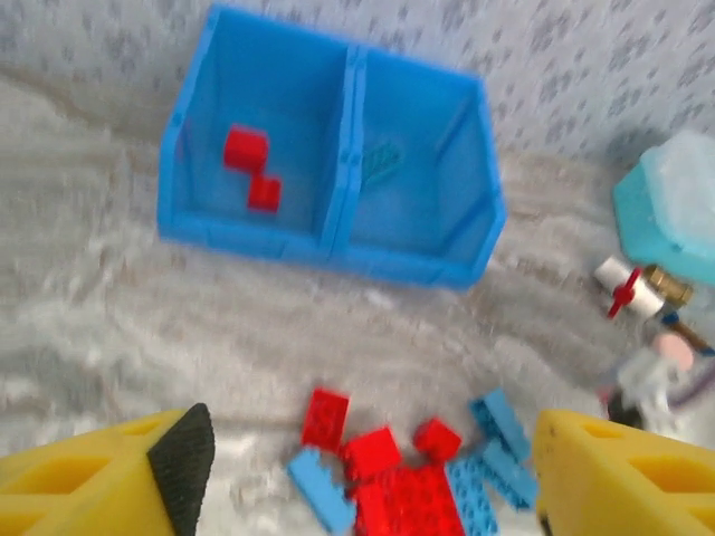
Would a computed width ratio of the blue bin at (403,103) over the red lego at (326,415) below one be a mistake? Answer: yes
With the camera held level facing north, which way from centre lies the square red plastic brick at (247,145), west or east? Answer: west
